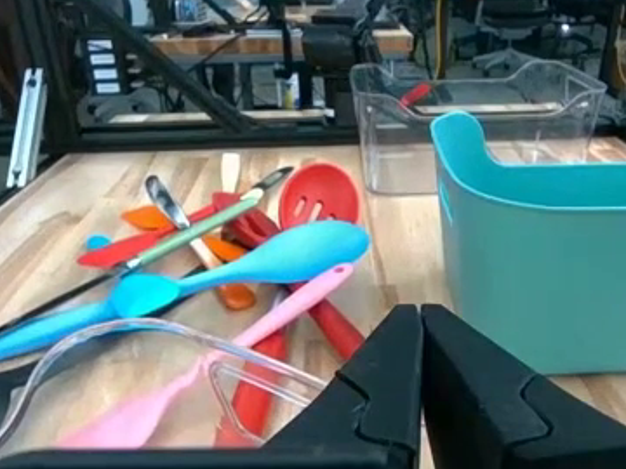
- In normalised coordinates running from -1 at the left edge to +1 at the right edge, is the blue handle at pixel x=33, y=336's horizontal coordinate negative or positive?
- negative
- To get the blue handle out of the picture by the longest sideways route, do I slide it left or right?
- right
